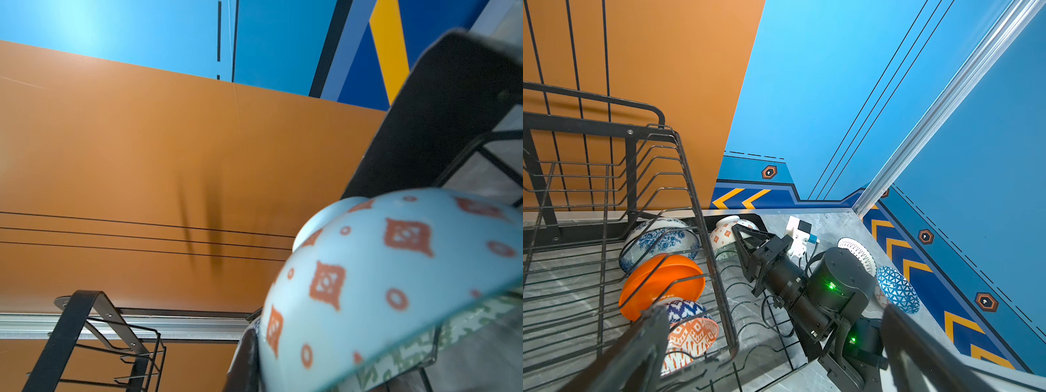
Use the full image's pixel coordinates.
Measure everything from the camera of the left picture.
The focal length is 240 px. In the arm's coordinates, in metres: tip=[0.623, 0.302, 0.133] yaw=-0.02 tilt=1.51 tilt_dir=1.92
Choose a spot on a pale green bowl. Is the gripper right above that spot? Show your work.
Pale green bowl: pixel (378, 286)
Going straight down, the gripper lands at: (502, 350)
Gap right in the image ≈ 0.055 m (measured in the arm's xy plane; from this camera angle, the point appears left of the landing spot)
Gap up in the image ≈ -0.002 m
Image right, in the arm's axes = (cos(yaw), sin(yaw)) = (cos(-0.02), sin(-0.02)) = (1.000, -0.020)
Image up, in the arm's axes = (-sin(yaw), cos(yaw)) = (0.020, 1.000)
Move = gap right · image right + gap up · image up = 0.055 · (1.000, -0.020) + (-0.002) · (0.020, 1.000) = (0.055, -0.003) m
New position = tip + move = (0.623, 0.302) + (0.055, -0.003) = (0.678, 0.299) m
Length of the move = √(0.055² + (-0.003)²) = 0.055 m
Lined up (within 0.02 m)? 0.055 ≥ 0.02, so no
